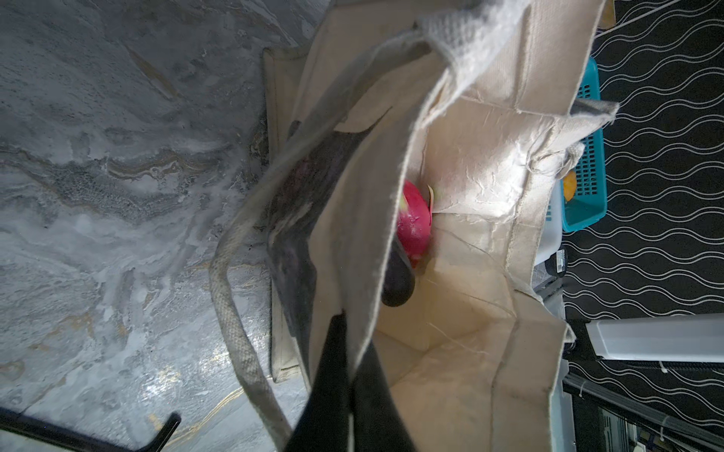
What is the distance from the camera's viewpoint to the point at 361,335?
7.6cm

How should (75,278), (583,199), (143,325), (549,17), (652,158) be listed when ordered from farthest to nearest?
(583,199)
(652,158)
(143,325)
(75,278)
(549,17)

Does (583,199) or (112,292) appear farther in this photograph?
(583,199)

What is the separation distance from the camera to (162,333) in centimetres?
24.0

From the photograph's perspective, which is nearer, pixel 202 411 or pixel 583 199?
pixel 202 411

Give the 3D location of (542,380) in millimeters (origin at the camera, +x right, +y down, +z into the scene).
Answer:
(133, 112, 179)

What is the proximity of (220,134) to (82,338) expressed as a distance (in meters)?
0.204

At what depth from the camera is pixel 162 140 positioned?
0.243 metres

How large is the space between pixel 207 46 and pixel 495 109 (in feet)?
0.958

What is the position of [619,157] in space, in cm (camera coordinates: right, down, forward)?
(61.5, -12.0, 58.8)

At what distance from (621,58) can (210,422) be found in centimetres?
95.9

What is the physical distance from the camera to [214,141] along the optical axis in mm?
266

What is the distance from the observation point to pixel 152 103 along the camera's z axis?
23.9 centimetres

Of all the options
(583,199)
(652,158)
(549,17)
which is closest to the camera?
(549,17)

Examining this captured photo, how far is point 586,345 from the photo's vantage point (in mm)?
427

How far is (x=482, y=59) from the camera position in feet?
0.207

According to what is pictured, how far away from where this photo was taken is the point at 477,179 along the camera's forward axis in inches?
10.39

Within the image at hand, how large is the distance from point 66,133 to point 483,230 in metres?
0.398

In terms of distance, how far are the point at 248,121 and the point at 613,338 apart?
0.620 metres

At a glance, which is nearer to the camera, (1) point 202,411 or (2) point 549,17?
(2) point 549,17

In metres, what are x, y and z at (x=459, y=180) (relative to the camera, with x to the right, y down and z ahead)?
(0.114, -0.033, 0.280)

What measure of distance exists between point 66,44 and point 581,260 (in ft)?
3.228

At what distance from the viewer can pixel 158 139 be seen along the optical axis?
0.241 metres
